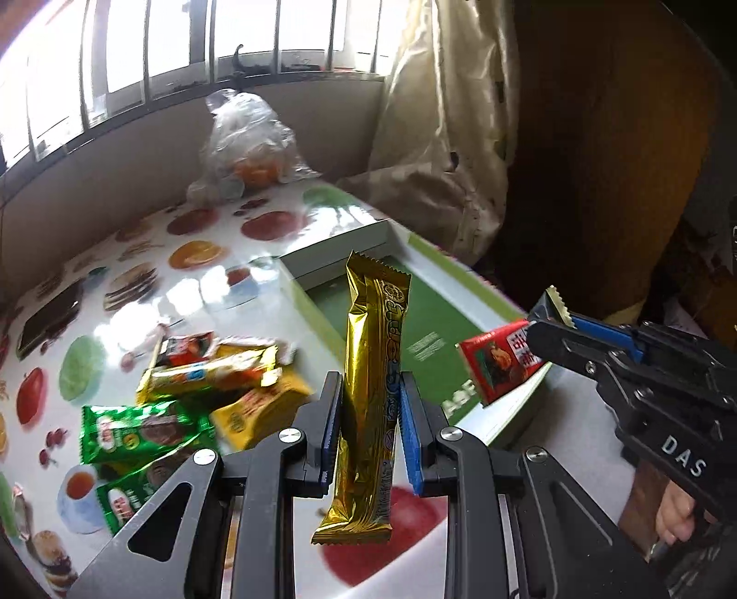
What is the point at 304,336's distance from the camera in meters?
0.254

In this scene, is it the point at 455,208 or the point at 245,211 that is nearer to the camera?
the point at 245,211

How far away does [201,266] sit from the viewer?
0.313 meters

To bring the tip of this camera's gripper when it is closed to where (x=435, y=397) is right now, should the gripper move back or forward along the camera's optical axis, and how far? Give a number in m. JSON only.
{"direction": "forward", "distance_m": 0.086}

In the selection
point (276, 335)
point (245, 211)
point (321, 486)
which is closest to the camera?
point (321, 486)

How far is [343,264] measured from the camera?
320mm

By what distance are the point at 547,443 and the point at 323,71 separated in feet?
2.575

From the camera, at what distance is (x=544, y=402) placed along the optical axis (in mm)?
211

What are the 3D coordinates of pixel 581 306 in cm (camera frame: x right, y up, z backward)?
(71.0, 1.1, -74.0)

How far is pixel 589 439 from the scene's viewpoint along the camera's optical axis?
18.0cm

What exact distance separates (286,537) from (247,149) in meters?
0.497

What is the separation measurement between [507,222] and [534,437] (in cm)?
74.5

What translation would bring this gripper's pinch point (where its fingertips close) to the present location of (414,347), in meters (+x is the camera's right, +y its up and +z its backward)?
(0.043, 0.001, -0.119)

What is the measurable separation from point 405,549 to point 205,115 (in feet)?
2.287

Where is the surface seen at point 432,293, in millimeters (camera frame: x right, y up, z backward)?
(70, 17, -297)

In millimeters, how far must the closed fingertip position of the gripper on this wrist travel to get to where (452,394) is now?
118

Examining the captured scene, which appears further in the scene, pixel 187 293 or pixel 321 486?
pixel 187 293

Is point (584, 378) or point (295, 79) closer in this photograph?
point (584, 378)

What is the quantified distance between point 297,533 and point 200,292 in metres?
0.261

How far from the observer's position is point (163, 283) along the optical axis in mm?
288

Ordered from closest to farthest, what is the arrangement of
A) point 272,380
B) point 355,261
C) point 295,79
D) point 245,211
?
point 355,261 → point 272,380 → point 245,211 → point 295,79

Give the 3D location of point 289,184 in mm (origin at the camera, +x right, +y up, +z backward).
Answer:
(-144, 234, -481)

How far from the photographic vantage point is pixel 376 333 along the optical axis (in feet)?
0.377

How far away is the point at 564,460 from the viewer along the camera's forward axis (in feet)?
0.561

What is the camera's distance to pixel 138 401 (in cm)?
17.7

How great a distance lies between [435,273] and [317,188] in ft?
0.961

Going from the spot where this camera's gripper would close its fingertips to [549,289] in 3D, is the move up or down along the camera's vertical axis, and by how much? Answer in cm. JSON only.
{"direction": "up", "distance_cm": 4.5}
